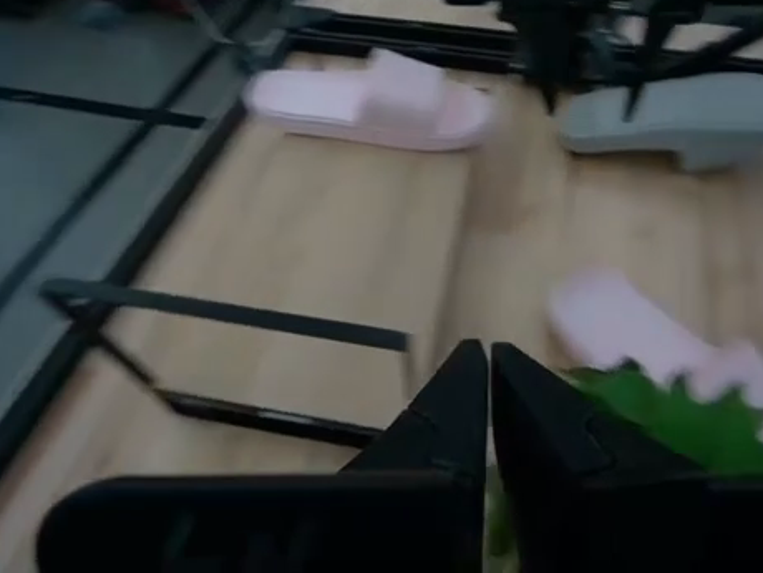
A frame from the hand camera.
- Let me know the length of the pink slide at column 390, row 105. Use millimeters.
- 255 mm
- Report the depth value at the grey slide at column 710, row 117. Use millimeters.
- 546 mm
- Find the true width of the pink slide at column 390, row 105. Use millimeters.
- 91 mm
